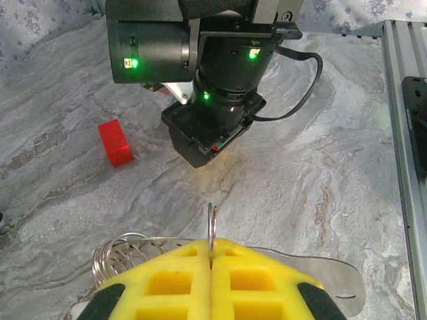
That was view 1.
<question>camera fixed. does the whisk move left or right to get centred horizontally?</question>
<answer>Left.</answer>
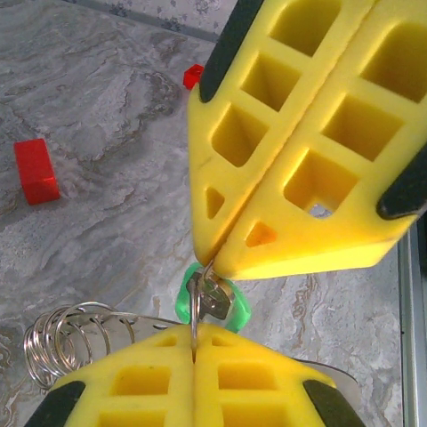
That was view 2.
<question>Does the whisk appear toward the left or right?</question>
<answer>Left.</answer>
